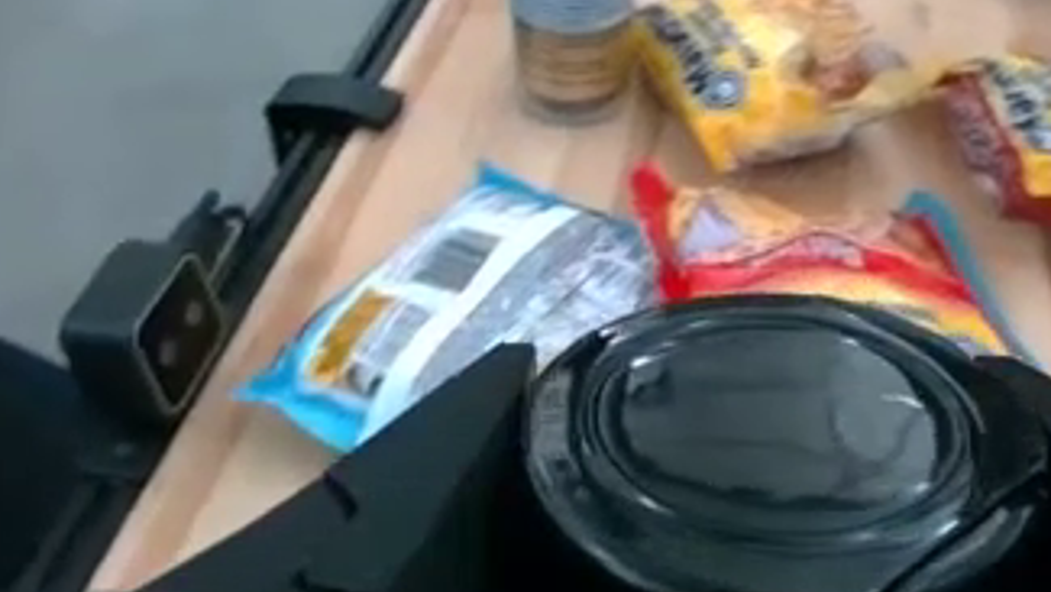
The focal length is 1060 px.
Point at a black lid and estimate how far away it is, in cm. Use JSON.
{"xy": [771, 460], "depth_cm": 8.3}
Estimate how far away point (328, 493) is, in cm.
7.3
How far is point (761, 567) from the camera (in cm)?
7.4
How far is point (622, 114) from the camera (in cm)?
51.8
